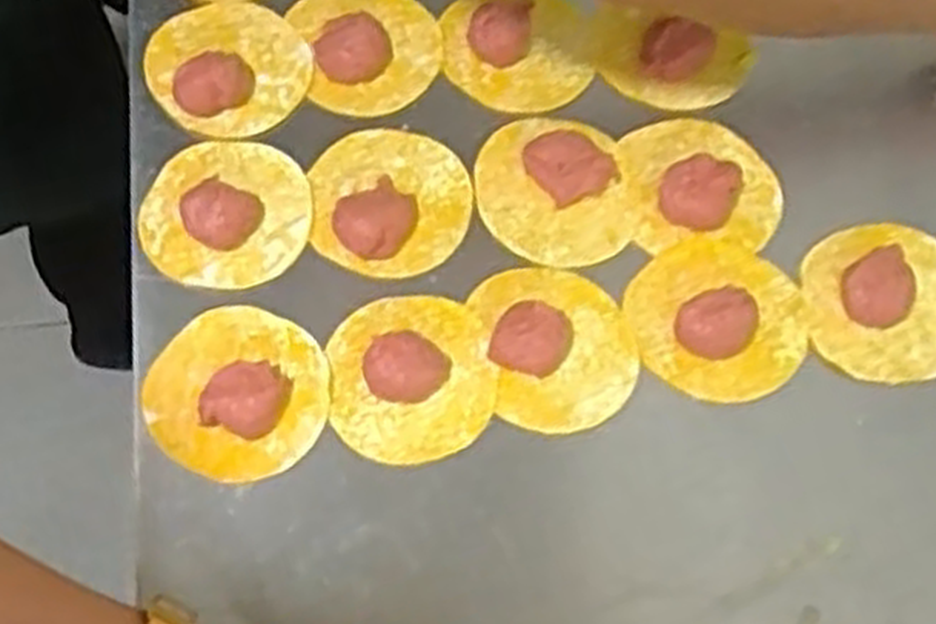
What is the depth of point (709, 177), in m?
0.547
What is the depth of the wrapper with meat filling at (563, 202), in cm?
55.9
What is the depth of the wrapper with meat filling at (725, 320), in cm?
53.3
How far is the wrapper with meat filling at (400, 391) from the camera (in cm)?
52.3
